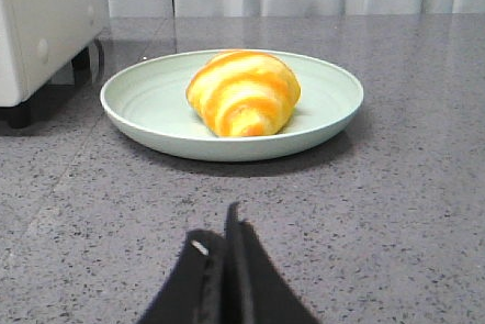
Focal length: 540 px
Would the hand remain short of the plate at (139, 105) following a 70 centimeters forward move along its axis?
no
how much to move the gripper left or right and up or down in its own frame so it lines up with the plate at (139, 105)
In the gripper frame, pointing the fingers straight at the plate at (139, 105) calls for a shift of 6.3 centimeters left and 7.0 centimeters down.
